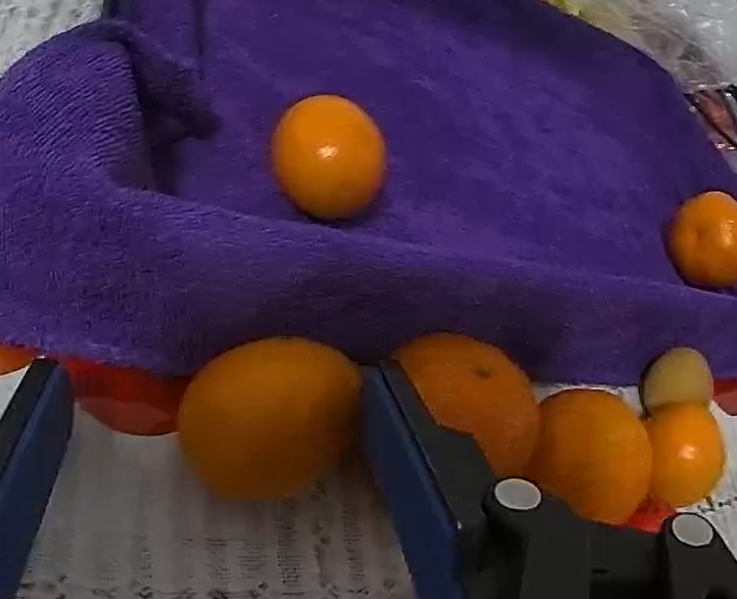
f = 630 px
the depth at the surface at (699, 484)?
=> About 0.174 meters.
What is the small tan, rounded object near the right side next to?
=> It is next to a small shiny orange fruit.
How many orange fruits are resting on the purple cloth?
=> There are two orange fruits on the purple cloth.
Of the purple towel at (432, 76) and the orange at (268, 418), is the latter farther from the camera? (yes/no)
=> No.
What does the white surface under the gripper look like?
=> White with faint grey printed markings
